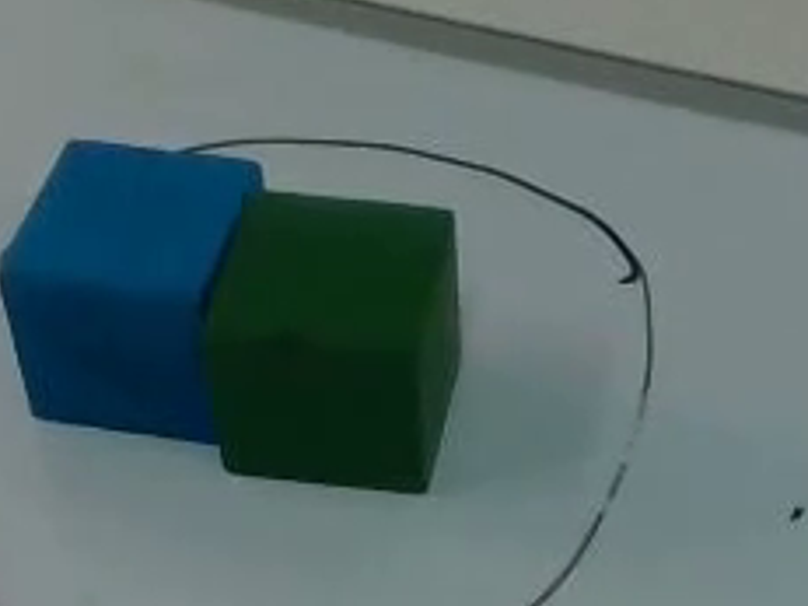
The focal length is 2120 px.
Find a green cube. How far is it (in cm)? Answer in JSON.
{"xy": [330, 334], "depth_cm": 47.0}
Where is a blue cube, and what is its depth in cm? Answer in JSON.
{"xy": [110, 264], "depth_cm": 48.7}
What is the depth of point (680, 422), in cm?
52.3
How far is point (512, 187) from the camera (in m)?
0.586
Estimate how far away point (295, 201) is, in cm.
49.9
